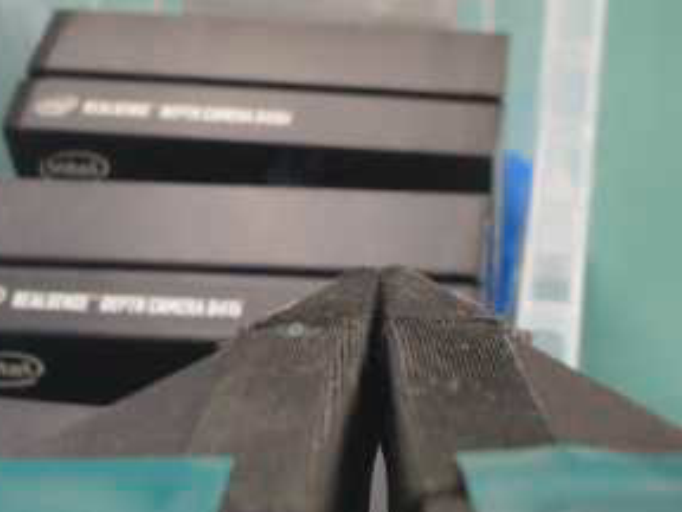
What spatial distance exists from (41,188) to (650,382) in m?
0.211

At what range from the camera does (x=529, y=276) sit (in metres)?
0.319

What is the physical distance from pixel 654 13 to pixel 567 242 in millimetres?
326

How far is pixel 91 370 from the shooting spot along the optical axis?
1.231 feet

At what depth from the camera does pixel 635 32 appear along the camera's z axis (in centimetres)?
61.6

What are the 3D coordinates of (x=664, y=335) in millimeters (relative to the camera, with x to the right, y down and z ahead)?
(109, 27, 506)

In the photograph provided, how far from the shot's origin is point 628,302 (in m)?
0.516

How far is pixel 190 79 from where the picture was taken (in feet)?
1.413

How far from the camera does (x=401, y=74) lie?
428 mm

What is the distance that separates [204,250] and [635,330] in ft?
0.607

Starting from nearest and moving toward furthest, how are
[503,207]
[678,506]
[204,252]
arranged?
[678,506] < [204,252] < [503,207]

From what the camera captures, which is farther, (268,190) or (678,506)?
(268,190)

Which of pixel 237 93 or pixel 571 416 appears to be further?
pixel 237 93

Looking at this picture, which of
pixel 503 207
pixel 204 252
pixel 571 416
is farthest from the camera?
pixel 503 207

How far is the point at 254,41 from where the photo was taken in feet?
1.444

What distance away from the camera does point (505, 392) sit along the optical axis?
0.355 feet

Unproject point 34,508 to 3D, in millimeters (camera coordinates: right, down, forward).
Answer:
(-16, 14, 81)

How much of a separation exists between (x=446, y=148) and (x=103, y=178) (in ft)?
0.321

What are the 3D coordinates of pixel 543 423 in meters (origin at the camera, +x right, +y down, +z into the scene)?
(0.014, 0.011, 0.101)

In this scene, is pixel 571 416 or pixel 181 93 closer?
pixel 571 416

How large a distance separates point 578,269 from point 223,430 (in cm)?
22.7

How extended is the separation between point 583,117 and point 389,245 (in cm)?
6.2

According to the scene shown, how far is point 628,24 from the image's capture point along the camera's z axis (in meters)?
0.618
